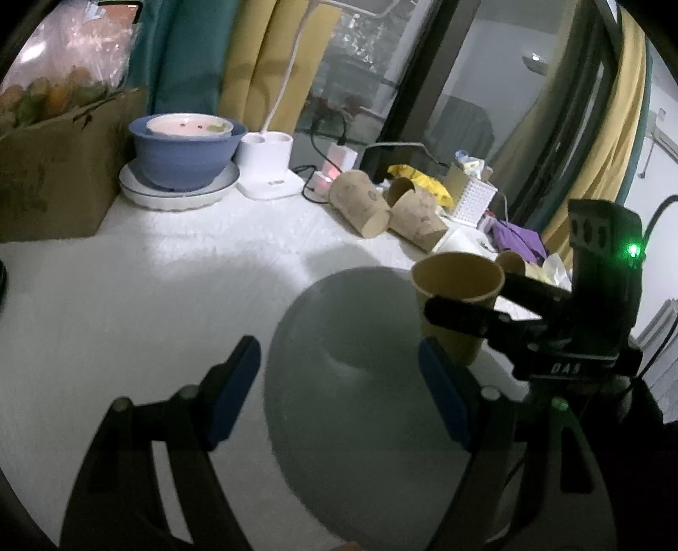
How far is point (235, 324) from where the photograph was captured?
0.191 meters

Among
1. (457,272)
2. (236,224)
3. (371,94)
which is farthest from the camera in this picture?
(371,94)

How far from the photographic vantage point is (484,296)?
0.145 meters

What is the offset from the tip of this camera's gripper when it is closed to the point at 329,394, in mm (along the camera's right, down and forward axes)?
(-5, 51, 42)

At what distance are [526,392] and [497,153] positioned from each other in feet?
2.879

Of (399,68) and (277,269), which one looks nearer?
(277,269)

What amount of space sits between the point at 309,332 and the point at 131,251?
191 mm

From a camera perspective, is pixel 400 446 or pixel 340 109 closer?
pixel 400 446

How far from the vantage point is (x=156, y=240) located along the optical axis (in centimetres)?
21.9

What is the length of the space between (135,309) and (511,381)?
0.383m

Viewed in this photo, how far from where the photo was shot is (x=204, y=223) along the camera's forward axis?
26.7 centimetres

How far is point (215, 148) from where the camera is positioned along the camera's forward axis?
0.250 metres

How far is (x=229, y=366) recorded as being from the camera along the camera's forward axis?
88 mm

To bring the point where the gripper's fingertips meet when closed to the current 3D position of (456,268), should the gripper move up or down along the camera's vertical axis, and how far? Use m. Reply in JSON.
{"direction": "up", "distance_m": 0.040}

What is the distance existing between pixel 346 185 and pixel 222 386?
321mm

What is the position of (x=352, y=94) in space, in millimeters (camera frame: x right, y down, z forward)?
(36, -403, 479)

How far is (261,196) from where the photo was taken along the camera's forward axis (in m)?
0.346

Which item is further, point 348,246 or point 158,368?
point 348,246

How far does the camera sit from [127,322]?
0.148 m

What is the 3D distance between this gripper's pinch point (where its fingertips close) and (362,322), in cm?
11.1

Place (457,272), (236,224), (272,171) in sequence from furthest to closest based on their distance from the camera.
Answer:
(272,171) > (236,224) > (457,272)

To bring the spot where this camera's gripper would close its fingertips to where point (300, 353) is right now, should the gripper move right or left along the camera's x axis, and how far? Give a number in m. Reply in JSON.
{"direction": "left", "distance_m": 0.027}

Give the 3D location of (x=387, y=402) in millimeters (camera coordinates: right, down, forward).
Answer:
(39, 99, 181)

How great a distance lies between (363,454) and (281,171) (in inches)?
15.43

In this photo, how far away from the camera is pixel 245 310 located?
0.667 feet

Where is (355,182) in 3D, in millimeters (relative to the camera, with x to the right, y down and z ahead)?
(26, -129, 348)

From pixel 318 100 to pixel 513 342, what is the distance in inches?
21.97
